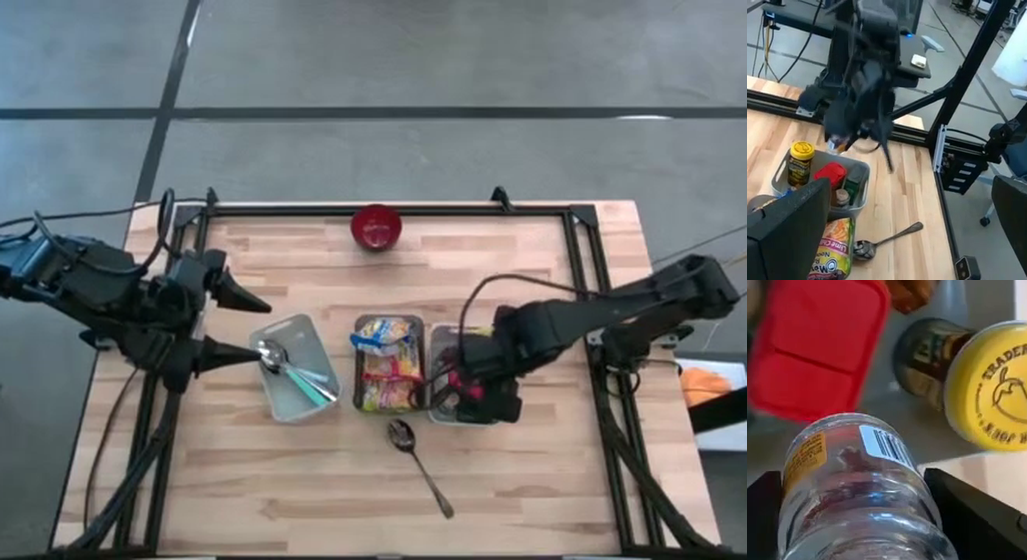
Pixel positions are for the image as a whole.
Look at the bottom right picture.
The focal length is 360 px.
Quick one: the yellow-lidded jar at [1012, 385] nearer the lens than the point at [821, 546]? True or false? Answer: false
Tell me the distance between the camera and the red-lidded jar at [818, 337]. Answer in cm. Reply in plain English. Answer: The camera is separated from the red-lidded jar at [818, 337] by 14.4cm.
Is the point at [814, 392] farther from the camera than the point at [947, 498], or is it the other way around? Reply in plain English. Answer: For the point at [814, 392] versus the point at [947, 498], the deeper object is the point at [814, 392].
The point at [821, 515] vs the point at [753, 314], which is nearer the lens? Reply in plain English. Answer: In the depth comparison of the point at [821, 515] and the point at [753, 314], the closer one is the point at [821, 515].
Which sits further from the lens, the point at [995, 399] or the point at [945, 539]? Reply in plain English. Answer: Between the point at [995, 399] and the point at [945, 539], the one that lies farther from the camera is the point at [995, 399].
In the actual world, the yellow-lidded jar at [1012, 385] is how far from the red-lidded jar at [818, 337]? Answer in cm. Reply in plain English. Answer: The 3D distance between the yellow-lidded jar at [1012, 385] and the red-lidded jar at [818, 337] comes to 7.5cm.
